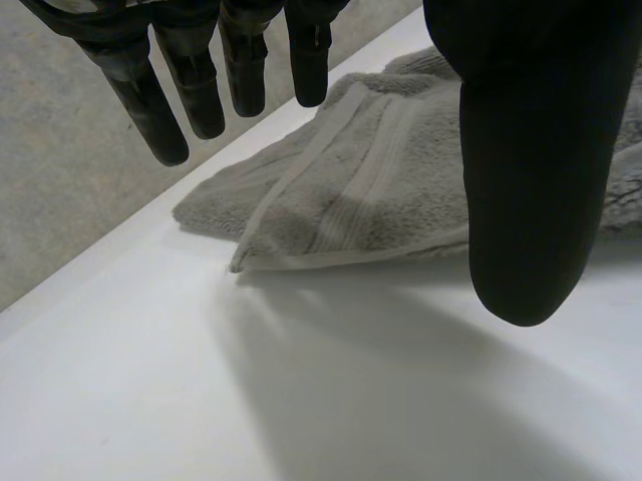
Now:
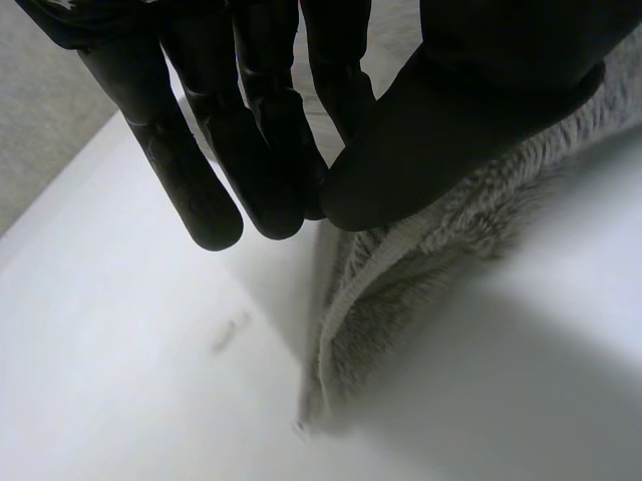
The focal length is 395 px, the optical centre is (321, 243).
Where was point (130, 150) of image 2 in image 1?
[164, 239]
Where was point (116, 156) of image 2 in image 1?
[147, 242]
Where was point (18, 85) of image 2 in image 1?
[71, 156]
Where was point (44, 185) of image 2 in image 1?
[67, 259]
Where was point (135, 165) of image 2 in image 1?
[164, 258]
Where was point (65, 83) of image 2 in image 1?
[118, 159]
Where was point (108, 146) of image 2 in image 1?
[143, 229]
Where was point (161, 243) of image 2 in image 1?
[167, 382]
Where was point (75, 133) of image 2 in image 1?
[114, 210]
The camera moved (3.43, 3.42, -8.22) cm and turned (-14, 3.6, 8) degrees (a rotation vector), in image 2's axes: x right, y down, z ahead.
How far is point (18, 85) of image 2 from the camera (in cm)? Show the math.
Same point in image 1: (71, 156)
Lens distortion: small
Without the rotation = (71, 156) rotated by (14, -3.6, -8) degrees = (-6, 84)
Parallax in x = -6 - 18 = -24 px
Pixels from centre = -6 - 321 = -327 px
Depth = (focal length * move right - pixels from centre * move ahead) / parallax = (395 * 3.43 - (-327) * (-8.22)) / (-24) = (1354.85 - 2687.94) / (-24) = -1333.09 / (-24) = 55.5 cm
